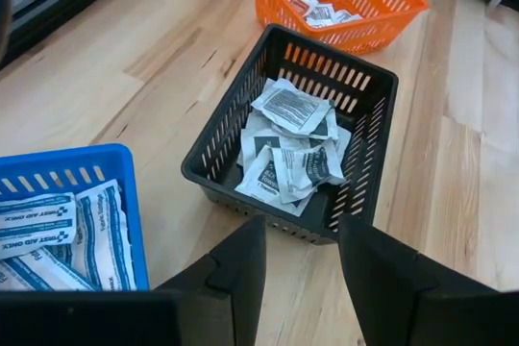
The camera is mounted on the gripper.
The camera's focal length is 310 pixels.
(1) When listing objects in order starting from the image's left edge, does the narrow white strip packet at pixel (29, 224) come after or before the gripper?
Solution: Before.
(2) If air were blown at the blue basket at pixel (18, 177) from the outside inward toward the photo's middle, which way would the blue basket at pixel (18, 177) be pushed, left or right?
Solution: Right.
